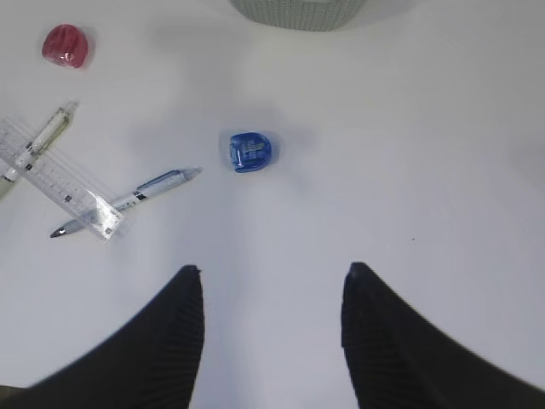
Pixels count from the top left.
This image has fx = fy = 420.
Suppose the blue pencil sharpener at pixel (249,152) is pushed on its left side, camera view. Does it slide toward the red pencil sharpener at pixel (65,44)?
no
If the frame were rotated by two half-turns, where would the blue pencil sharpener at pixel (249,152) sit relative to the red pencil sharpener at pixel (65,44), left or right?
right
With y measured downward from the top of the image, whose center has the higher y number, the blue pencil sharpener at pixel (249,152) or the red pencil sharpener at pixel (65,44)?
the blue pencil sharpener
